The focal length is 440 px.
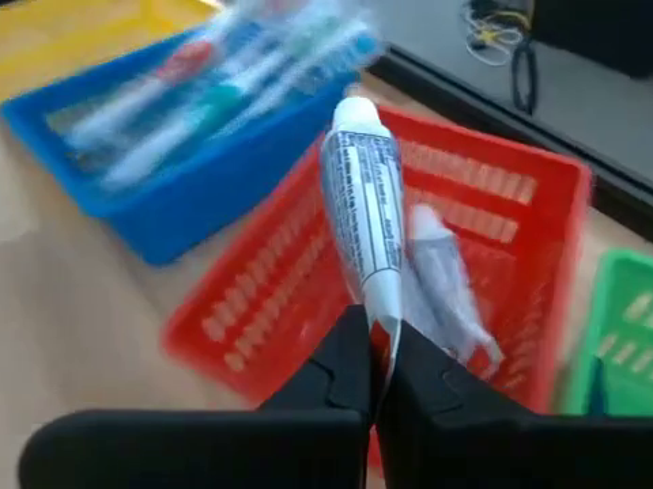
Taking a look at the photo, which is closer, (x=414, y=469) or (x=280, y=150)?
(x=414, y=469)

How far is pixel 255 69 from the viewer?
0.237m

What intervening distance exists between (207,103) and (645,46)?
2233mm

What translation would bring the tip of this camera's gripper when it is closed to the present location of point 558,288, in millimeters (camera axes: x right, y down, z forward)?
(68, -4, 42)

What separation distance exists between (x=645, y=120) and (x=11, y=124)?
83.97 inches

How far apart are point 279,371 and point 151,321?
0.224ft

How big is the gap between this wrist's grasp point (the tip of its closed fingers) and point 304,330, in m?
0.095

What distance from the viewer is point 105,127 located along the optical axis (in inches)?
9.18

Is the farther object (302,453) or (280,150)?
(280,150)

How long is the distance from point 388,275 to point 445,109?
0.776ft

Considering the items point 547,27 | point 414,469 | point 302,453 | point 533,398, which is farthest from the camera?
point 547,27

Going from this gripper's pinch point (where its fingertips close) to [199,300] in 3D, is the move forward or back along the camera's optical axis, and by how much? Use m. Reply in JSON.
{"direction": "forward", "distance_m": 0.039}

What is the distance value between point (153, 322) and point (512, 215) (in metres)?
0.180

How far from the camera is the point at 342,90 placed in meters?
0.233

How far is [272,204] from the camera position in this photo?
0.177 metres

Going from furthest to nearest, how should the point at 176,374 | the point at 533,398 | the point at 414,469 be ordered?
the point at 176,374, the point at 533,398, the point at 414,469

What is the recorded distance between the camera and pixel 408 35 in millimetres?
2200

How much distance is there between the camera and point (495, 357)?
0.518 ft

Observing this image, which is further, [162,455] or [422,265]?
[422,265]

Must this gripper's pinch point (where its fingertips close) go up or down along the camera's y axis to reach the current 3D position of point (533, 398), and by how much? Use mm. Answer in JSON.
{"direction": "down", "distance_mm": 26}

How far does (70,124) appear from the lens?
23.7 centimetres

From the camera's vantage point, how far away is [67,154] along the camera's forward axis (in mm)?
230

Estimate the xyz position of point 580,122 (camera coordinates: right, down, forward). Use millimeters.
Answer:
(1004, -482, 1726)

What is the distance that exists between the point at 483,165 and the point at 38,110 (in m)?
0.224

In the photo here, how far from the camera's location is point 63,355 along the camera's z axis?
19.7 centimetres

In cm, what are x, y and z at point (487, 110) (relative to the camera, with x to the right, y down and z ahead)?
(10.4, -8.6, 28.2)

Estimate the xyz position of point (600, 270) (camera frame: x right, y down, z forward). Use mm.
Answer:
(99, 10, 156)
